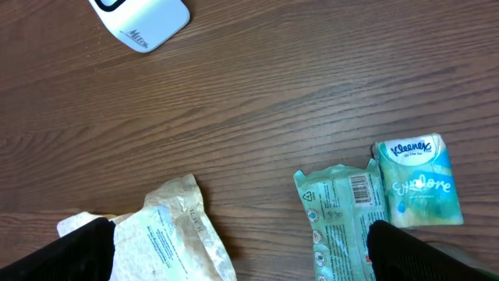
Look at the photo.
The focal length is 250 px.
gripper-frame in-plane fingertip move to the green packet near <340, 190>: Right by 8.5cm; down by 6.8cm
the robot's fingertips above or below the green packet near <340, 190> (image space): Below
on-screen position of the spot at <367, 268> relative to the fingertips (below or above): Below
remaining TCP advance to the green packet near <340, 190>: 12.0cm
